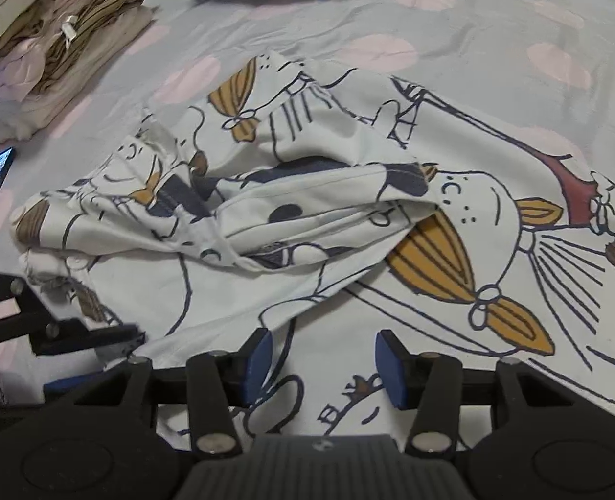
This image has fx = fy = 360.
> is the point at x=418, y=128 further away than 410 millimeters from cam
No
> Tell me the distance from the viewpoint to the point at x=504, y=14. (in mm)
Approximately 315 millimeters
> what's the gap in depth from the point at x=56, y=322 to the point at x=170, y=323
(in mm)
Approximately 48 millimeters
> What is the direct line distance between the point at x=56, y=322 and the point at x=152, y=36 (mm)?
Approximately 435 millimeters
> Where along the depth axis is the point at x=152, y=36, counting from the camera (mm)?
Approximately 417 millimeters
